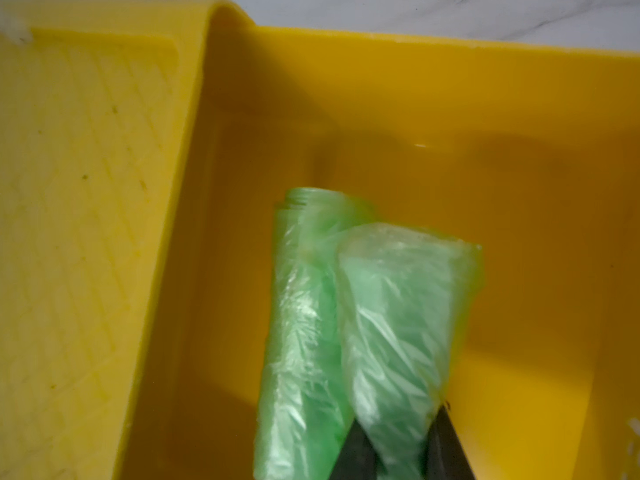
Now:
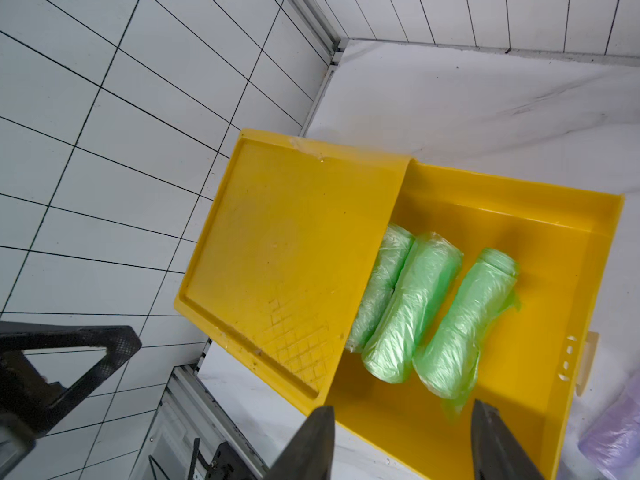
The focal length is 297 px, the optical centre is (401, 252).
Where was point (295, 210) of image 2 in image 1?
out of view
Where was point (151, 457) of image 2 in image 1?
out of view
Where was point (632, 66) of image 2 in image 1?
out of view
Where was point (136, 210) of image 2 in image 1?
out of view
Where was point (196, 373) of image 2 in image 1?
hidden
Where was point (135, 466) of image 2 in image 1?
out of view
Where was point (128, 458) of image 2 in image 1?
out of view
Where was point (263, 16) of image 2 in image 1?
out of view
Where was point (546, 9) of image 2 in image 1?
out of view
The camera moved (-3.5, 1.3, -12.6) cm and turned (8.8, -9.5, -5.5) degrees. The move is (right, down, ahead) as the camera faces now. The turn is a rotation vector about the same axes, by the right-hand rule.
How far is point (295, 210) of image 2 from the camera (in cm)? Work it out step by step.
In image 1: out of view, so can't triangulate
Depth ≈ 25.6 cm
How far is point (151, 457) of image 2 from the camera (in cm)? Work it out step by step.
In image 1: out of view, so can't triangulate
Depth ≈ 57.9 cm
